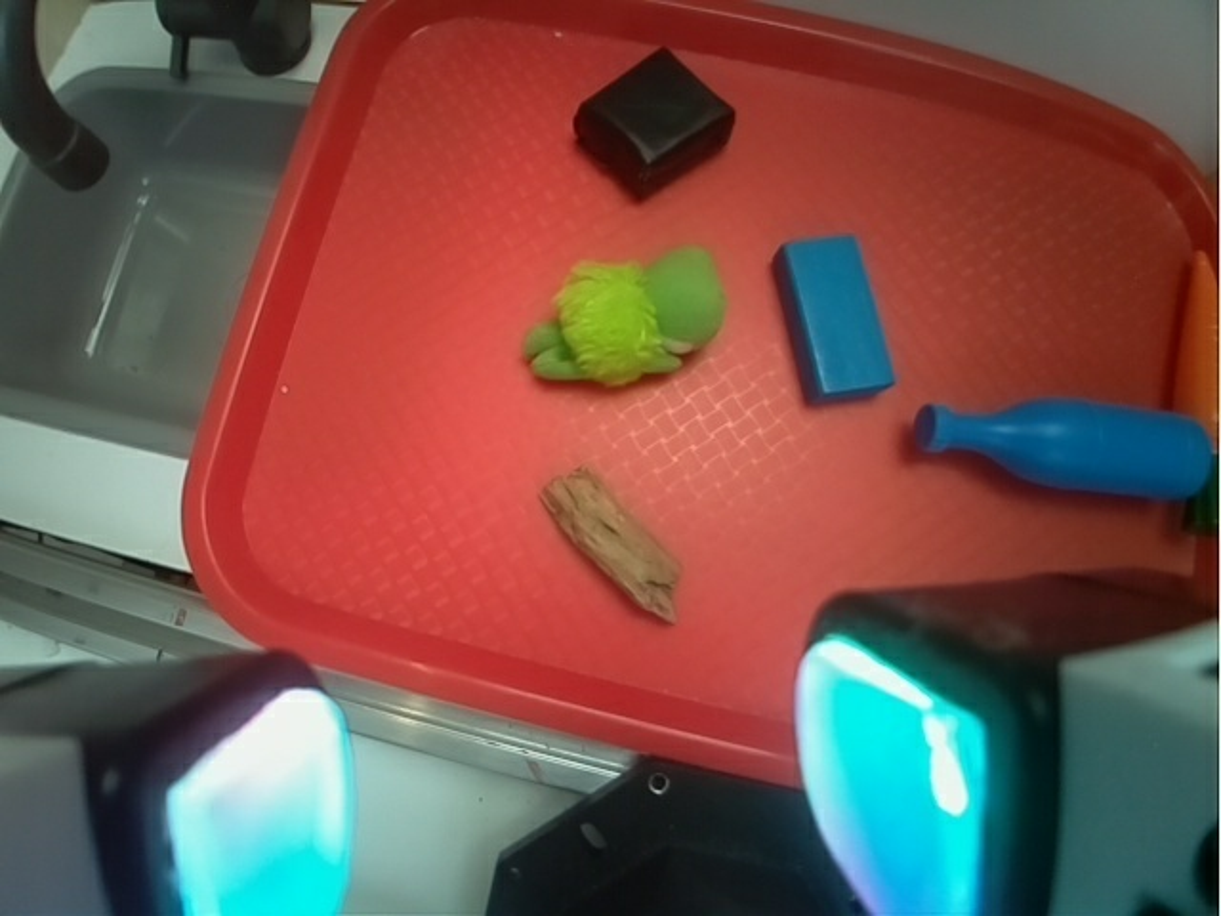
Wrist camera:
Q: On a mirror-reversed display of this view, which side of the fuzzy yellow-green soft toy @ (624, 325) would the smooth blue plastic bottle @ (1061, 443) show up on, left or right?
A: Left
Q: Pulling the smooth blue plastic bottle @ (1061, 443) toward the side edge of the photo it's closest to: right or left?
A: Right
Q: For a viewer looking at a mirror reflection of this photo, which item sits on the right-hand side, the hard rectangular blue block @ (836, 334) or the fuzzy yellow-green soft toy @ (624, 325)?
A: The fuzzy yellow-green soft toy
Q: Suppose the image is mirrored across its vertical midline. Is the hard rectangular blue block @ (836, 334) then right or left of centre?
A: Left
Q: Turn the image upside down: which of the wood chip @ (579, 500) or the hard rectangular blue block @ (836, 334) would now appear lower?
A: The hard rectangular blue block
